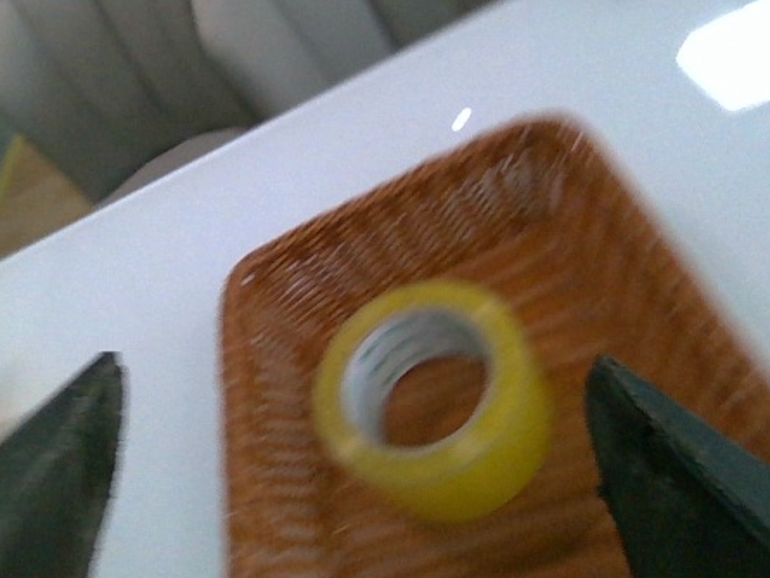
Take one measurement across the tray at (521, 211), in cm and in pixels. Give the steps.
Actual size ~ 24.6 cm
Edge pixels: (228, 556), (705, 299)
Apparent size = sqrt((705 - 228)**2 + (556 - 299)**2) = 542 px
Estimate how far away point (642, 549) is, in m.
0.09
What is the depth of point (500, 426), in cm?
30.9
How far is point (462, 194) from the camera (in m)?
0.43
